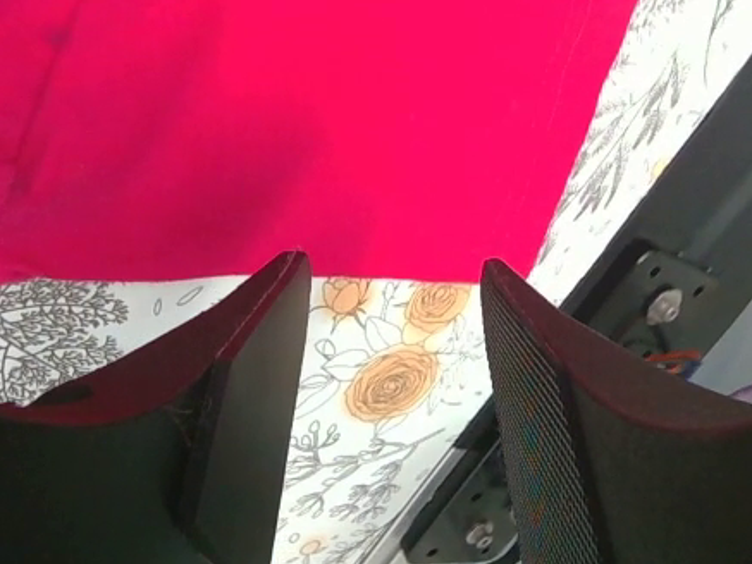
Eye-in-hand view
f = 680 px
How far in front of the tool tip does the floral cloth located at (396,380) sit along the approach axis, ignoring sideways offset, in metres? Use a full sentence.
Looking down the gripper's axis, the fingertips are behind the floral cloth located at (396,380) by 0.030 metres.
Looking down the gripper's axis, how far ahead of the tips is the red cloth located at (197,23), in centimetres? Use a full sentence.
The approach depth from the fingertips to the red cloth located at (197,23) is about 5.2 centimetres.
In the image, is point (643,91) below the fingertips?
No.
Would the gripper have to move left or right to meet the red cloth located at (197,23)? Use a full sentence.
With respect to the fingers, the red cloth located at (197,23) is located on the left.
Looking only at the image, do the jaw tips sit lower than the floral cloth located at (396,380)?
No.
